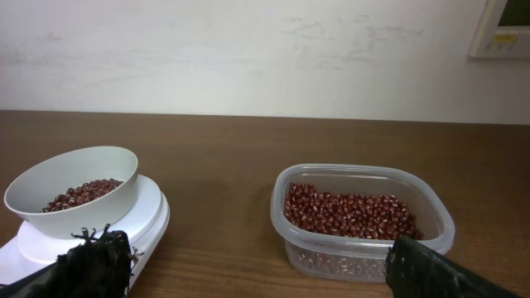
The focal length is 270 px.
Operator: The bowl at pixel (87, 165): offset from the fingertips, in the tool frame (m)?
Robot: 0.218 to the left, 0.084 down and 0.218 forward
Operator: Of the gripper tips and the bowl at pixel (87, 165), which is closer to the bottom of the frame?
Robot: the gripper tips
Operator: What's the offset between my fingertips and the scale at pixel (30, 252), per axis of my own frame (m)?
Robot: 0.225 to the left, 0.127 down and 0.119 forward
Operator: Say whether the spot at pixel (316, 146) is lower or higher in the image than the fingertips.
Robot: higher
